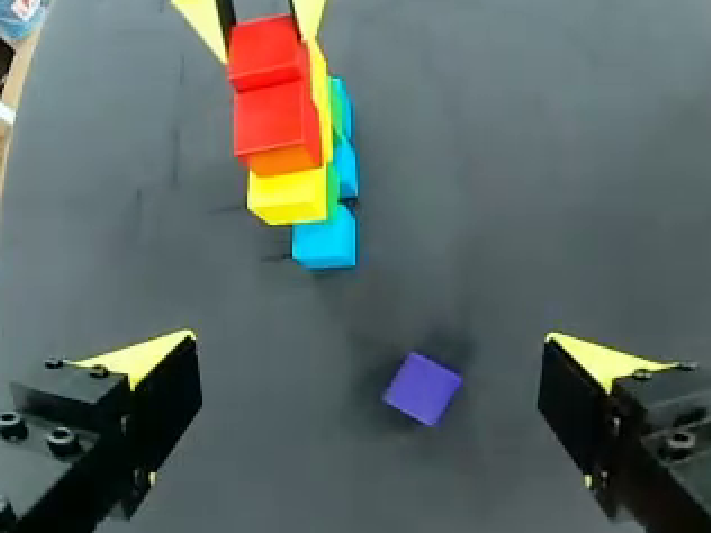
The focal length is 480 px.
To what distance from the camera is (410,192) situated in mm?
288

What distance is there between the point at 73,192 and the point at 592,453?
39.6cm

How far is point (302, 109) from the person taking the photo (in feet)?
0.598

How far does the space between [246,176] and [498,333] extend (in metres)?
0.192

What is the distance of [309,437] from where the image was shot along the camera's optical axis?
0.896ft

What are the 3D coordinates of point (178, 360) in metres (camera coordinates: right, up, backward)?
(-0.039, -0.023, -0.101)

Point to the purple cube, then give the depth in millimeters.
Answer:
[419,390], 237 millimeters

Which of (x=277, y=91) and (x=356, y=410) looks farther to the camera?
(x=356, y=410)

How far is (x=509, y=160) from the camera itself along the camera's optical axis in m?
0.279

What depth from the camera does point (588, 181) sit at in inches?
10.47

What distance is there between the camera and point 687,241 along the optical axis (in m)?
0.245

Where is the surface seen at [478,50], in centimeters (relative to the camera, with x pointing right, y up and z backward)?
(8.6, 14.8, -29.6)

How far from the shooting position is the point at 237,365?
0.290 metres

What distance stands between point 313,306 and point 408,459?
0.108m

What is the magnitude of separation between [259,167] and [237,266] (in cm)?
11.9

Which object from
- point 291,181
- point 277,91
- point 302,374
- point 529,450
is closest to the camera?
point 277,91

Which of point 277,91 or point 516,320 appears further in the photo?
point 516,320

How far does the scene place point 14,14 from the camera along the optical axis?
1409mm
